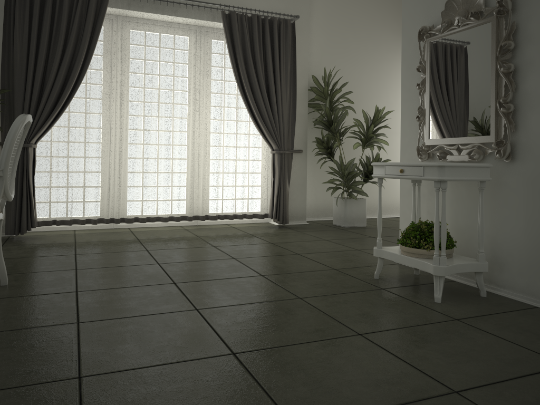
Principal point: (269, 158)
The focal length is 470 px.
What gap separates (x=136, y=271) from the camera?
3333 mm

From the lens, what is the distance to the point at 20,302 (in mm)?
2554

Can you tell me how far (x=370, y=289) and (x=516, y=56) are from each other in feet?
5.51

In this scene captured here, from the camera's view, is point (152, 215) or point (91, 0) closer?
point (91, 0)

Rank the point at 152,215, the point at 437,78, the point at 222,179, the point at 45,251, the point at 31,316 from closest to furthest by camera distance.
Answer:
the point at 31,316 → the point at 437,78 → the point at 45,251 → the point at 152,215 → the point at 222,179

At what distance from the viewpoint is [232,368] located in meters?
1.77

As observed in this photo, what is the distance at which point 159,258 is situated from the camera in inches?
150

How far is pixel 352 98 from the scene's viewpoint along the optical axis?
6789 mm

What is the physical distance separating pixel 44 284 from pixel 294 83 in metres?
3.83

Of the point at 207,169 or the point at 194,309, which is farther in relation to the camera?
the point at 207,169

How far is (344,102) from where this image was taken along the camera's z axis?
22.1 ft

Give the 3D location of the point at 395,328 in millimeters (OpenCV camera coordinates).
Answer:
(604, 817, 2235)

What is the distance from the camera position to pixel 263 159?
581 cm

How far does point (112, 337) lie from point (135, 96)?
11.7 ft

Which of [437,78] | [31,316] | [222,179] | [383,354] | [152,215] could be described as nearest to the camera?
[383,354]

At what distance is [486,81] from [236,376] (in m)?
2.32

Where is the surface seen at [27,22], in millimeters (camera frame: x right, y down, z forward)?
(-2425, -1362, 4659)

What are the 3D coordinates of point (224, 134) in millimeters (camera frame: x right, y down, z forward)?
(-548, -289, 5661)

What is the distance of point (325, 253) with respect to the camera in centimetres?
409

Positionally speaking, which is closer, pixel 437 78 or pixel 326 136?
pixel 437 78

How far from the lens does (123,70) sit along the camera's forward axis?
5.17 m

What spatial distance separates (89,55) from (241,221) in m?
2.69

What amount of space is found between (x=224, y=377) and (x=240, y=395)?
0.15 m
